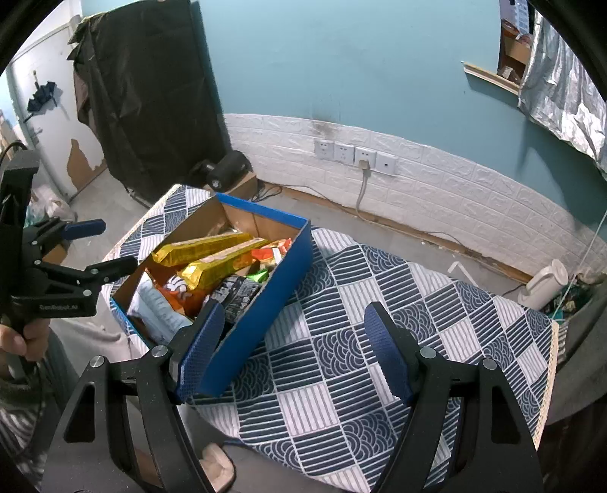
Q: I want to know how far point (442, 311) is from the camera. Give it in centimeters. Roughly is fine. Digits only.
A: 36
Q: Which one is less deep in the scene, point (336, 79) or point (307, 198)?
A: point (336, 79)
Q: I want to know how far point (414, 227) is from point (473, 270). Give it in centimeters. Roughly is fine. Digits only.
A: 33
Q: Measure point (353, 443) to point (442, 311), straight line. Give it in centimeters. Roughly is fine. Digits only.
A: 27
